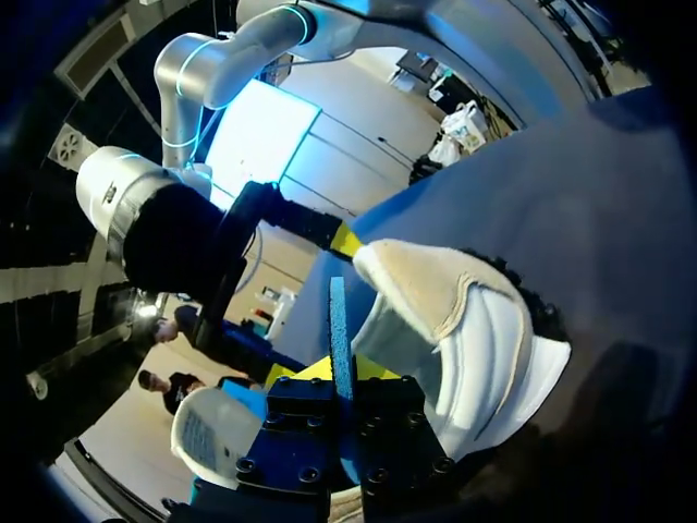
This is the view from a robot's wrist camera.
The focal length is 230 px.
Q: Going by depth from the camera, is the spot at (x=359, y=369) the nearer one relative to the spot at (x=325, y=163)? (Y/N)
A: Y.
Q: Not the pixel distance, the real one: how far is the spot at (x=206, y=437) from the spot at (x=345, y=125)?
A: 2.50 m.
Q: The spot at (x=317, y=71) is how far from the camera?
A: 1.83 m.
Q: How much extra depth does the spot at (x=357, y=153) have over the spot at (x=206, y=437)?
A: 2.06 m.
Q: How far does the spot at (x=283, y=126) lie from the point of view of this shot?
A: 1.33 m.
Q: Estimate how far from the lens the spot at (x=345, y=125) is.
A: 2.05 m.
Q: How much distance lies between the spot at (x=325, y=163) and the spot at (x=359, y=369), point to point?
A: 2.22 m.
